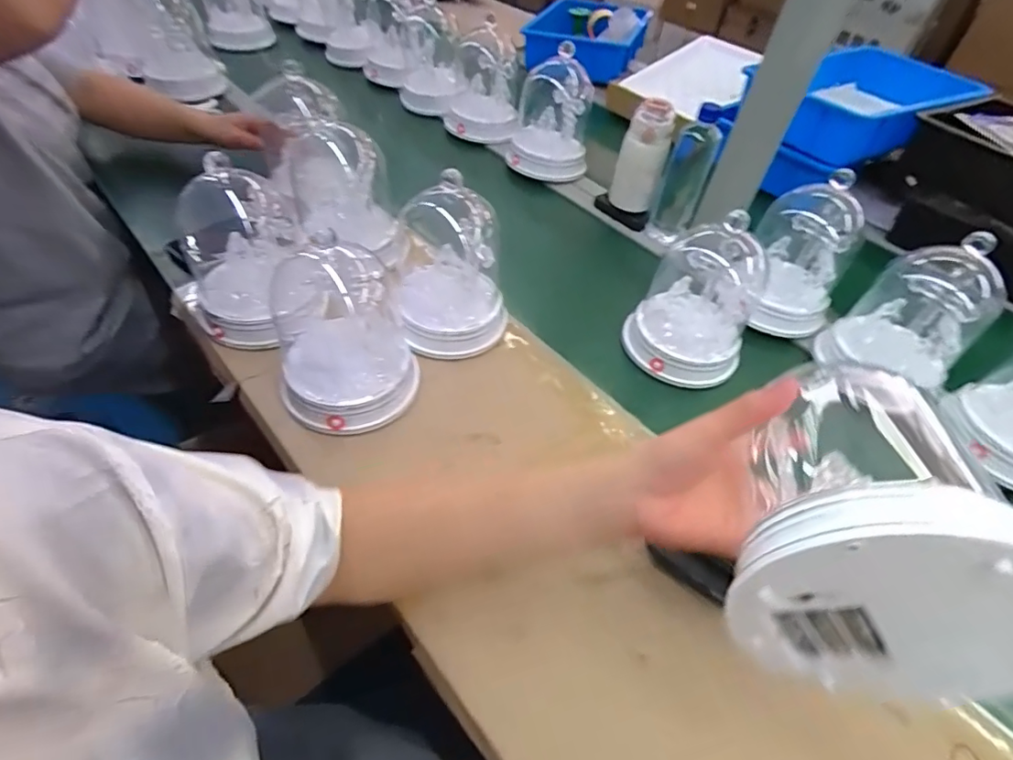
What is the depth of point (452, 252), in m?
0.558
